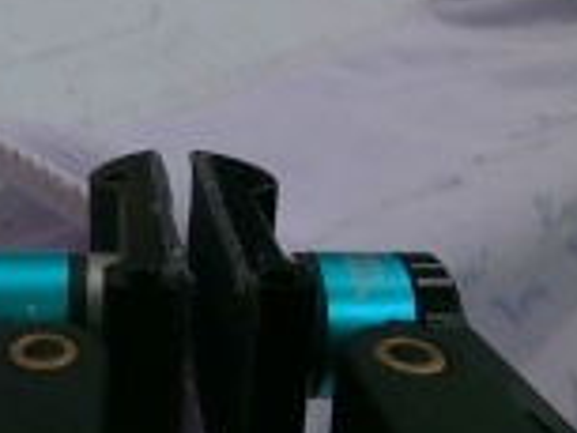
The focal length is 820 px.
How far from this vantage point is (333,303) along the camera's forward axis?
3.21 inches

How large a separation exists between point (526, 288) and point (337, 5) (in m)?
0.164

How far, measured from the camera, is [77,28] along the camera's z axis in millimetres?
276

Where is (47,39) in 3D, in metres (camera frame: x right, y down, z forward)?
(-0.080, -0.060, 0.264)

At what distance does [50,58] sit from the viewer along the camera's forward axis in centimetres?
25.6

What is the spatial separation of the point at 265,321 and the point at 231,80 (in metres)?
0.227

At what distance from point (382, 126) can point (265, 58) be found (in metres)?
0.062

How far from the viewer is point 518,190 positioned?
0.233 m

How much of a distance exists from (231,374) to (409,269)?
0.020 meters

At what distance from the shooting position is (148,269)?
7.7 cm

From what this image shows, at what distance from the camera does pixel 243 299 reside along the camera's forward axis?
77 mm

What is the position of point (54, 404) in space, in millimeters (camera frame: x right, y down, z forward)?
(-18, 14, 61)

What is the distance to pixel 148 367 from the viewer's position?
0.249 feet

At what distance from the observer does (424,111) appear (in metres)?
0.293

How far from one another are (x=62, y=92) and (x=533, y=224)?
138 mm

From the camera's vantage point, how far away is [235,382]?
7.9cm

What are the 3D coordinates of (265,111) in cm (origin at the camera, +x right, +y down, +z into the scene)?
(-0.8, -3.4, 27.2)
